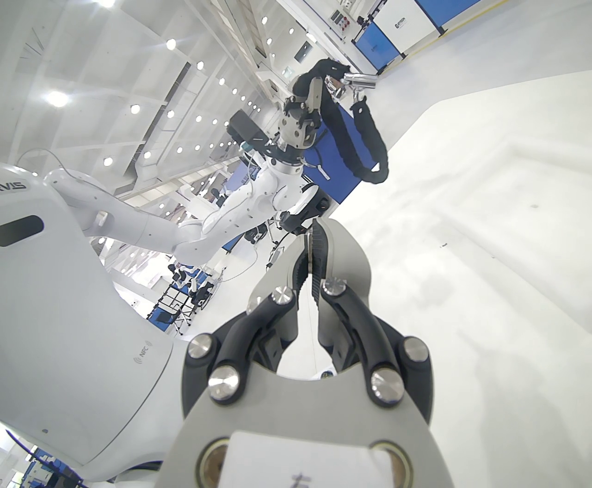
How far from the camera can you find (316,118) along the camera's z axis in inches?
15.00

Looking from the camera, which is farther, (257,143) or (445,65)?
(445,65)

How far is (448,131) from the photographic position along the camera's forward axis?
53.2 cm

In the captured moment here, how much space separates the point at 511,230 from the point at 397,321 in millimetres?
186

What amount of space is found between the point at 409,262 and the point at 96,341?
18.94 inches

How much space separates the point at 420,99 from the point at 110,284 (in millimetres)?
3166

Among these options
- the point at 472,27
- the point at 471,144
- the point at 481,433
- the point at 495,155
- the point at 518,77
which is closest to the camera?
the point at 481,433

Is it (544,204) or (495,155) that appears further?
(495,155)

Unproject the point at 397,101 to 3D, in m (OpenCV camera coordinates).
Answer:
(1.331, -1.865, 3.045)

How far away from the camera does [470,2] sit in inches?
101.80

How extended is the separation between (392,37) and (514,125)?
5.272m

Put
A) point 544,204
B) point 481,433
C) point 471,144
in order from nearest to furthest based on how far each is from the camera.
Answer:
point 481,433, point 544,204, point 471,144

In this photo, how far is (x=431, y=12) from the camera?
3.127 metres

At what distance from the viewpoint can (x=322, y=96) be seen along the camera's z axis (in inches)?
14.59

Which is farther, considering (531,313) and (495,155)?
(495,155)

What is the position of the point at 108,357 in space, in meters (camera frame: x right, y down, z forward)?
(-0.262, 0.165, 0.278)

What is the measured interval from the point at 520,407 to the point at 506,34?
117.57 inches

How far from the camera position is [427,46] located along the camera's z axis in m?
3.467

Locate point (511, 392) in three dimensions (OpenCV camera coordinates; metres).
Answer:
(0.189, 0.142, 0.186)

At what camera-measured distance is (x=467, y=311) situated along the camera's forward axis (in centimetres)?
26.2

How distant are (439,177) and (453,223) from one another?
7.32 inches

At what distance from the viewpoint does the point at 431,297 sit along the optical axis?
0.309 m

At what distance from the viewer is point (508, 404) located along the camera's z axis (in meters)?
0.183
